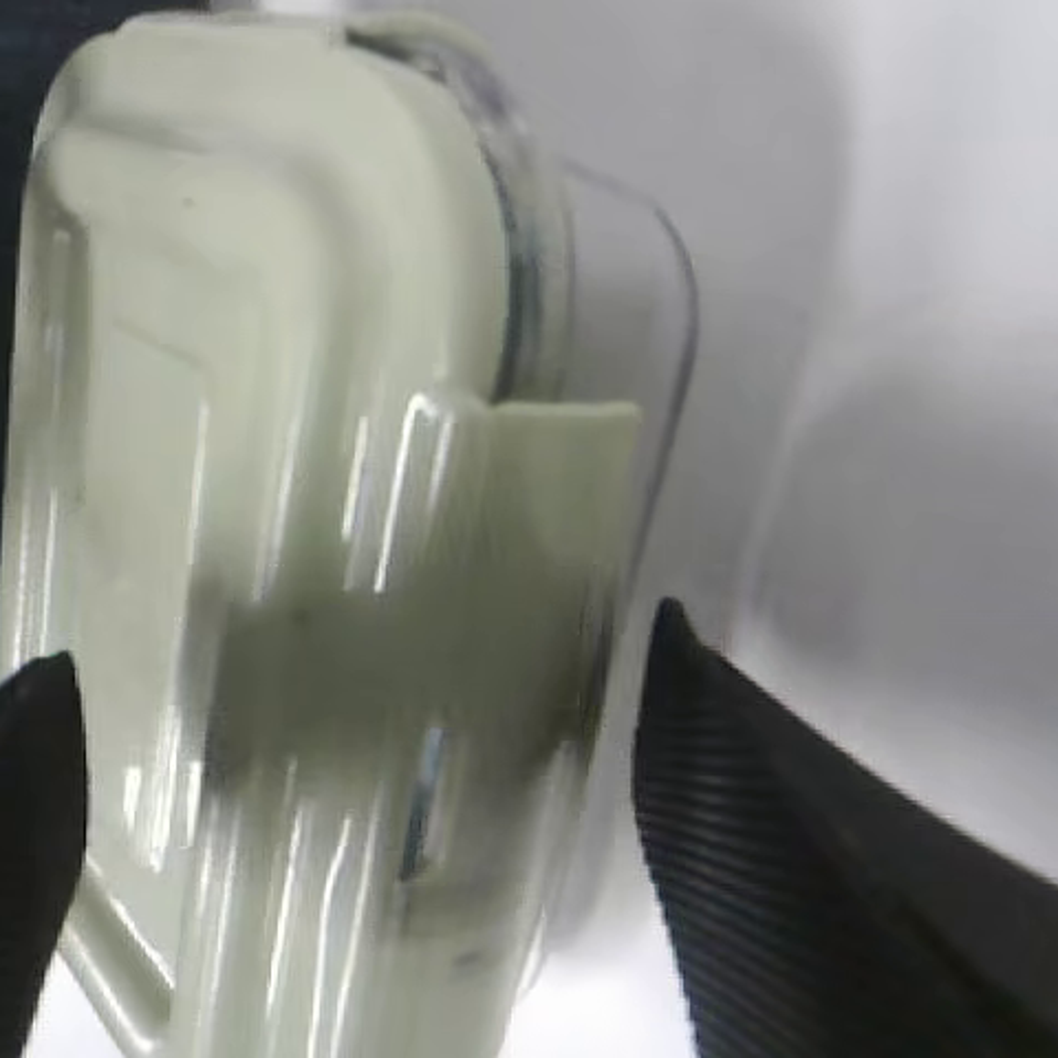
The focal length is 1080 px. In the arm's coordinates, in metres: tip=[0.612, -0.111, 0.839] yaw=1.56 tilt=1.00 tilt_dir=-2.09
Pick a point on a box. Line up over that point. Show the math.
Box: at (303, 508)
Spot straight below the gripper: (362, 716)
Error right in the image ≈ 0.006 m, ignoring height (the point only appears left of the landing spot because of the viewpoint)
Error up in the image ≈ 0.023 m
Image right, in the arm's axes = (cos(yaw), sin(yaw)) = (cos(1.56), sin(1.56)) = (0.011, 1.000)
Image up, in the arm's axes = (-sin(yaw), cos(yaw)) = (-1.000, 0.011)
Move = error right · image right + error up · image up = 0.006 · (0.011, 1.000) + 0.023 · (-1.000, 0.011) = (-0.023, 0.006) m
Goal = tip + move = (0.612, -0.111) + (-0.023, 0.006) = (0.589, -0.105) m
Length of the move = √((-0.023)² + 0.006²) = 0.024 m
Lined up before the move (within 0.02 m)? 0.024 ≥ 0.02, so no
